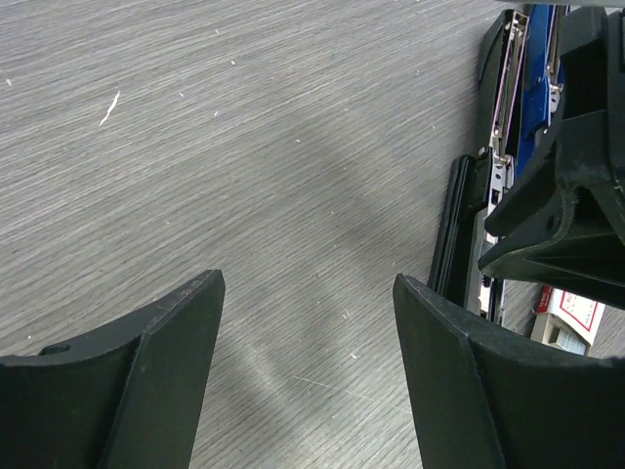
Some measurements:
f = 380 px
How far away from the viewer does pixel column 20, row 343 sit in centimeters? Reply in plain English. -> Estimated at 18.0 cm.
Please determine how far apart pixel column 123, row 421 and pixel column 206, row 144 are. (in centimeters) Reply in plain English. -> Looks like 18.9 cm.
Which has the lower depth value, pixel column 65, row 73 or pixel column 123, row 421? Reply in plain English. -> It's pixel column 123, row 421.
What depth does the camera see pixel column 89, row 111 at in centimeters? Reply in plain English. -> 22.3 cm or so.
